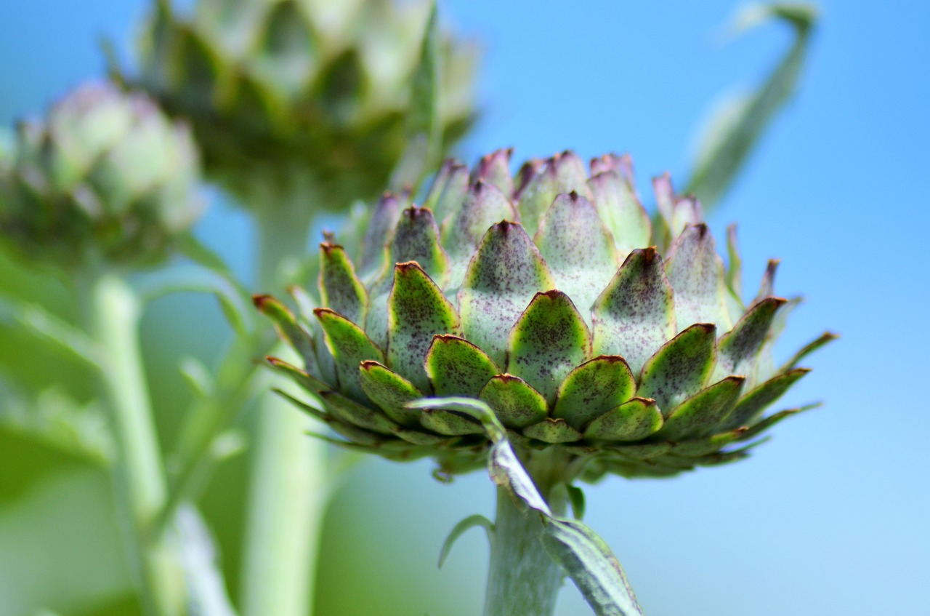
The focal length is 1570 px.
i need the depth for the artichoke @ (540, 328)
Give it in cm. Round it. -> 24 cm
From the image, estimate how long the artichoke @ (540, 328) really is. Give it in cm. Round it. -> 9 cm
